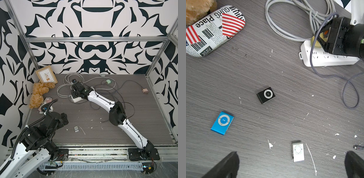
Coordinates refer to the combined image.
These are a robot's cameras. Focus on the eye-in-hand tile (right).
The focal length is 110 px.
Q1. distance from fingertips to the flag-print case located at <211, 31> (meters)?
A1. Approx. 0.303 meters

